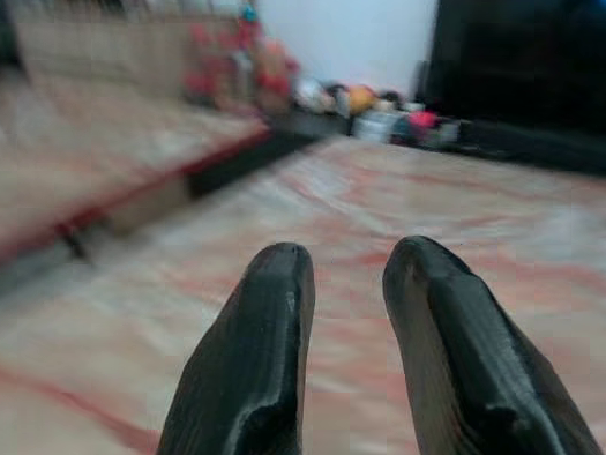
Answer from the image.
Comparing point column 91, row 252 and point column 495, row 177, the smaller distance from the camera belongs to point column 91, row 252.
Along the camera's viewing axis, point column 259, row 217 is 549 mm out.
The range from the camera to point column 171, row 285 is 414 mm.
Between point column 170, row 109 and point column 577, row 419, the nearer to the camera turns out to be point column 577, row 419.
